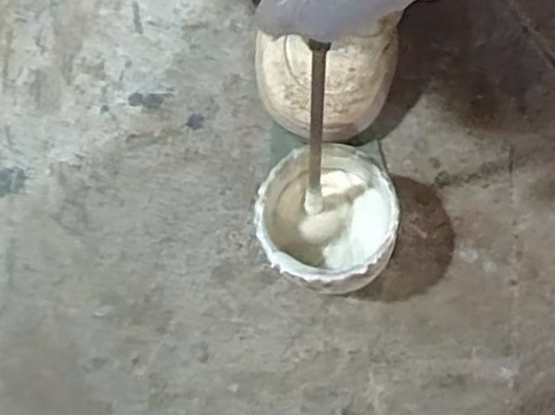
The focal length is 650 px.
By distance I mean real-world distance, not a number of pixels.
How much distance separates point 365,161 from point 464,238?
8.8 cm

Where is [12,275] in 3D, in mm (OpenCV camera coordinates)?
(-171, 43, 442)

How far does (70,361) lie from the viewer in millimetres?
420

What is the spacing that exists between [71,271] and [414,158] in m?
0.237

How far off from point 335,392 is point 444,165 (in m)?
0.162

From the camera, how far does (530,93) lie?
432mm

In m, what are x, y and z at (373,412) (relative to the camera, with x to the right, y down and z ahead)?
(0.058, 0.122, 0.389)

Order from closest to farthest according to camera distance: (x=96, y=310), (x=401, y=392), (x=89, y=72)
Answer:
(x=401, y=392), (x=96, y=310), (x=89, y=72)

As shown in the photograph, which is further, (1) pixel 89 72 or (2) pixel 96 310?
(1) pixel 89 72

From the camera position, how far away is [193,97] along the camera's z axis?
0.463 meters

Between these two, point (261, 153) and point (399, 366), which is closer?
point (399, 366)

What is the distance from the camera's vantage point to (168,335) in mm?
418

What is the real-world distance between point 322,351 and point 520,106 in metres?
0.213

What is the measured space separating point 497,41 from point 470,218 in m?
0.138

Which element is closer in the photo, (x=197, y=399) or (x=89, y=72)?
(x=197, y=399)

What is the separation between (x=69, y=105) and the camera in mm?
474

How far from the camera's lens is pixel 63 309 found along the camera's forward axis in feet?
1.418

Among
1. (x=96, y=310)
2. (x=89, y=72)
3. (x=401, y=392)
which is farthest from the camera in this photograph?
(x=89, y=72)

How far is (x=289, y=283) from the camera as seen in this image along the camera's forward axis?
41.6 centimetres

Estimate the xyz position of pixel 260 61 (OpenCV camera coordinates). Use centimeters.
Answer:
(-1.1, -10.0, 44.2)

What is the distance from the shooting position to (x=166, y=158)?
0.451m

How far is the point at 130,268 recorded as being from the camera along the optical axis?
43.4 centimetres

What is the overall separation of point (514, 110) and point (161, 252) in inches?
10.12
